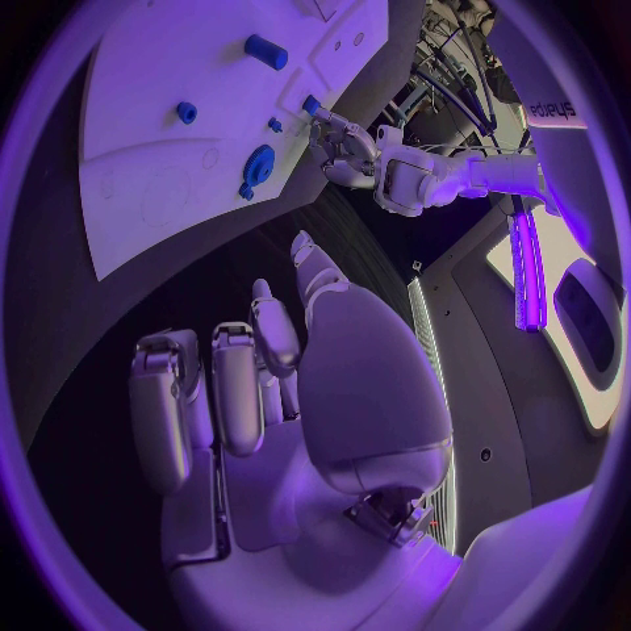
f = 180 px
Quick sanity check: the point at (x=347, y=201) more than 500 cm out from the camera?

No.

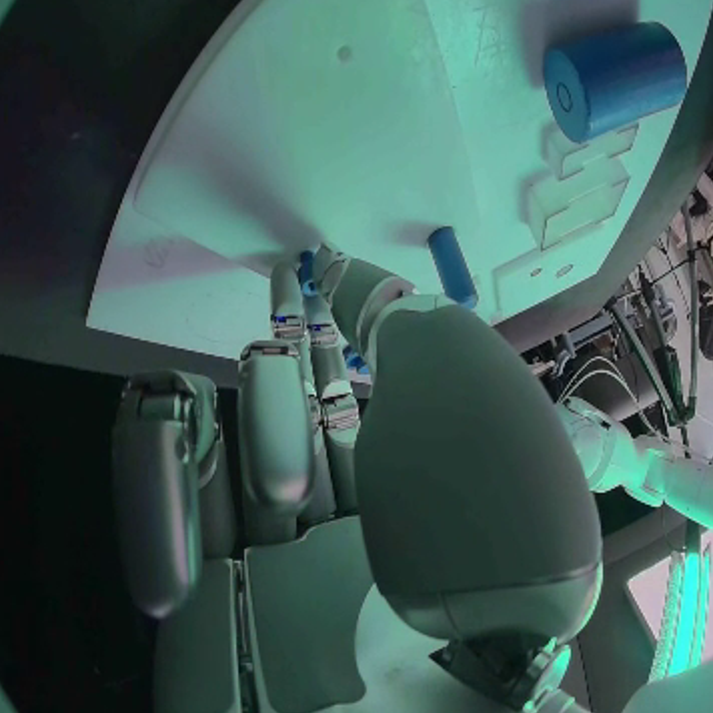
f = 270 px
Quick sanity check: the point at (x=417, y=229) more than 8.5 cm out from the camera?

Yes.

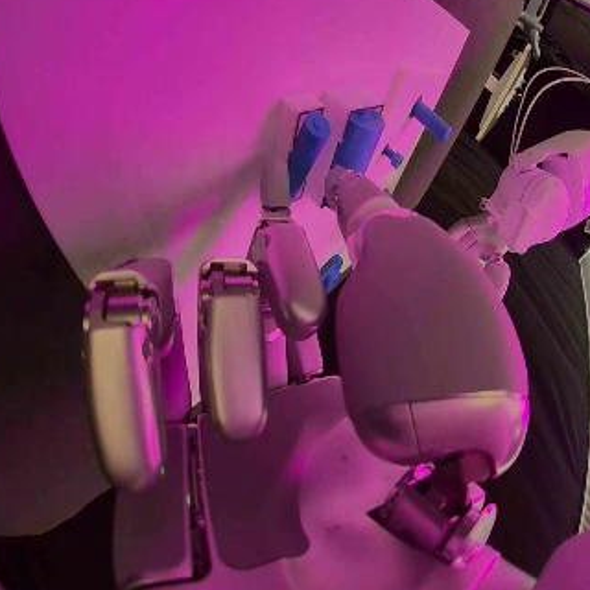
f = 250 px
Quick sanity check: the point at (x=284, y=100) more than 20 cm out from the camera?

No.

